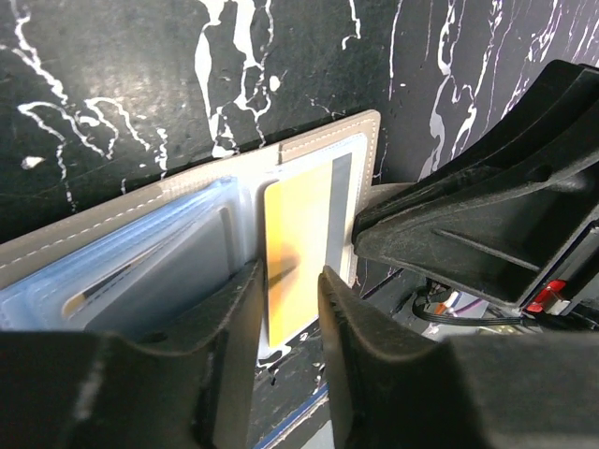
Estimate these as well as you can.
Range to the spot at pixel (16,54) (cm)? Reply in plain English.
The spot at pixel (16,54) lies at roughly 7.2 cm from the camera.

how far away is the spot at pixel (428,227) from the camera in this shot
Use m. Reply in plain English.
Seen from the camera, the spot at pixel (428,227) lies at a depth of 0.162 m.

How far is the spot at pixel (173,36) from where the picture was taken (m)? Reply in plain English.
Seen from the camera, the spot at pixel (173,36) lies at a depth of 0.091 m.

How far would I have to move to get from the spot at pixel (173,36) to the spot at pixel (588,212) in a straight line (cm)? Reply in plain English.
The spot at pixel (173,36) and the spot at pixel (588,212) are 15.9 cm apart.

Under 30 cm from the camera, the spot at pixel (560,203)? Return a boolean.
True

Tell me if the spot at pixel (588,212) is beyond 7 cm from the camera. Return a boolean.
True

